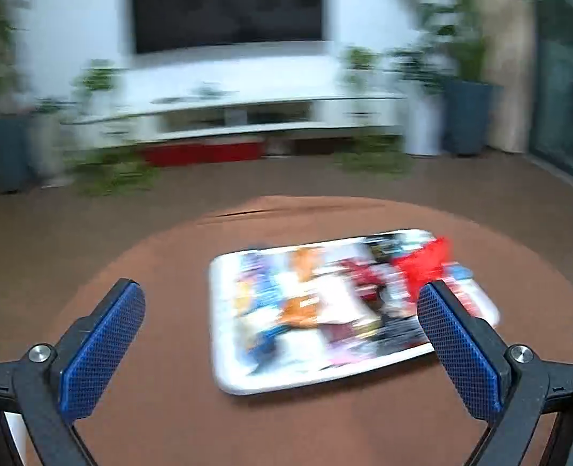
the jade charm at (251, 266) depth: not in this picture
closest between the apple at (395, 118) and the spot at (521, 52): can't see any apple
pixel of the tray: (237, 380)
camera-to-desk at (163, 422) distance: 22.2 cm
